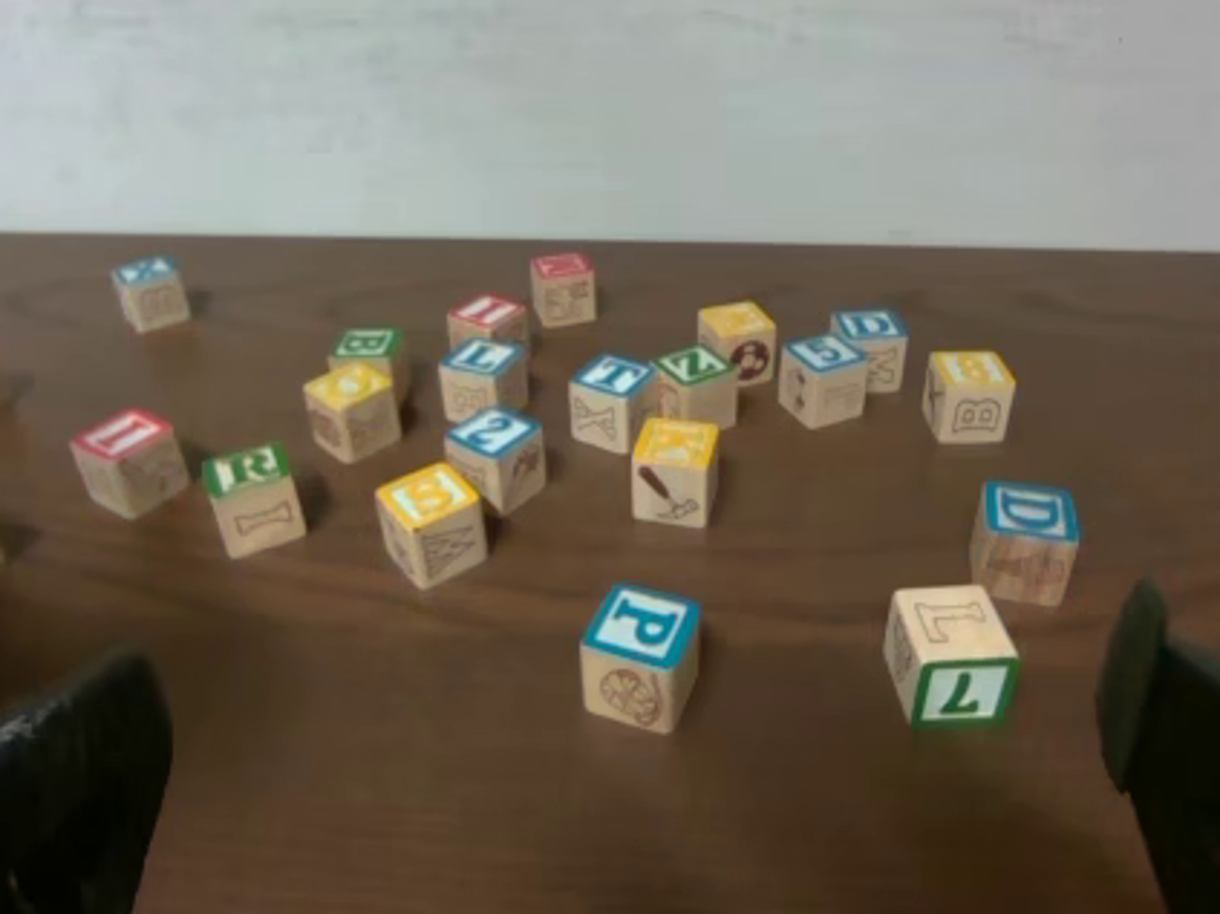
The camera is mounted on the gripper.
If the image is cropped to the columns between its left edge and the block seen at 638,650's center, is the yellow-faced cube seen at 434,523's center inside the crop?
yes
If I stand where the camera is, which way do I move my hand to go from the block seen at 638,650 to the yellow-faced cube seen at 434,523, left or right?
left
